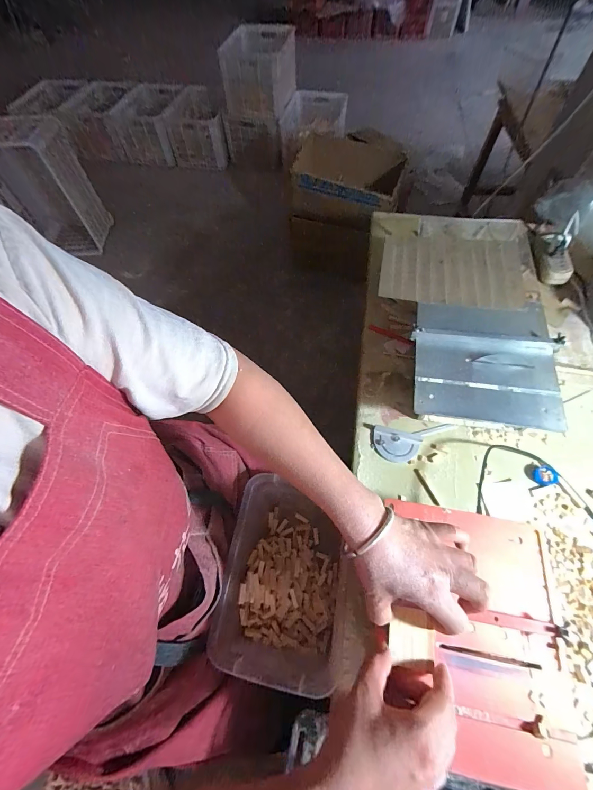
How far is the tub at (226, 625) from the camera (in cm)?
53.6
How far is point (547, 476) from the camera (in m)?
0.528
